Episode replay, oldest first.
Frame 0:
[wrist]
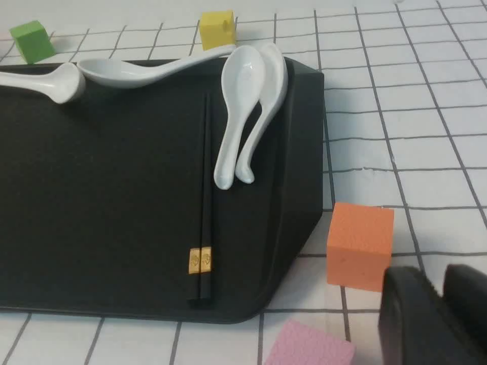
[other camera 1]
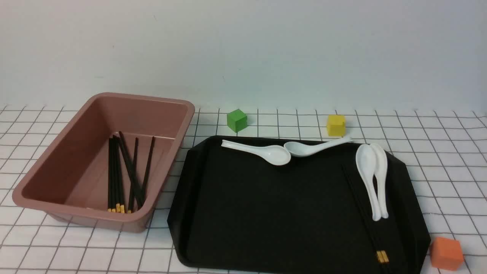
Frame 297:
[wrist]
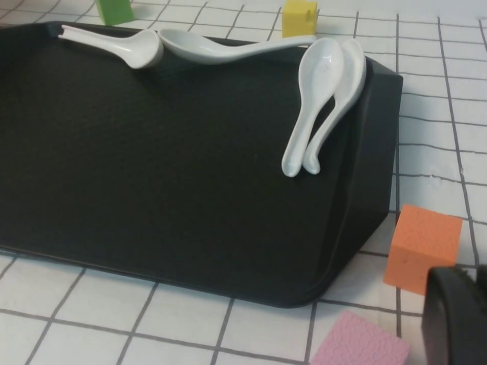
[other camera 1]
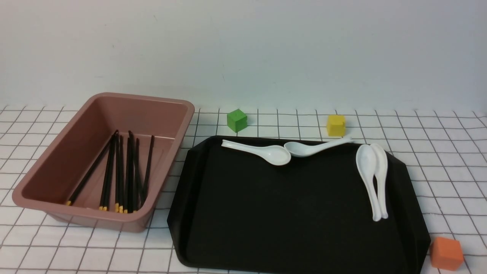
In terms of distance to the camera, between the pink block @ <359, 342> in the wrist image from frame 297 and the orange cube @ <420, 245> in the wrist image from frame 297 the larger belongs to the orange cube.
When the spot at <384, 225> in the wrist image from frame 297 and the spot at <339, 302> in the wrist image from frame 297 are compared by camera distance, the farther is the spot at <384, 225> in the wrist image from frame 297.
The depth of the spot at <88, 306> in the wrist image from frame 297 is 28.3 cm.
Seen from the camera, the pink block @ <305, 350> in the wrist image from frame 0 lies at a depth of 21.7 cm.
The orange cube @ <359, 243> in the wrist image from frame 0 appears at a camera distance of 26.0 cm.
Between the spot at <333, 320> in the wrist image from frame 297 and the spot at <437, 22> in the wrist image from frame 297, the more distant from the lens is the spot at <437, 22> in the wrist image from frame 297.
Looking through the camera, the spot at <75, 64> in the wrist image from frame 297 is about 49.8 cm away.
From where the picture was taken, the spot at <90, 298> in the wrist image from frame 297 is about 28.8 cm away.
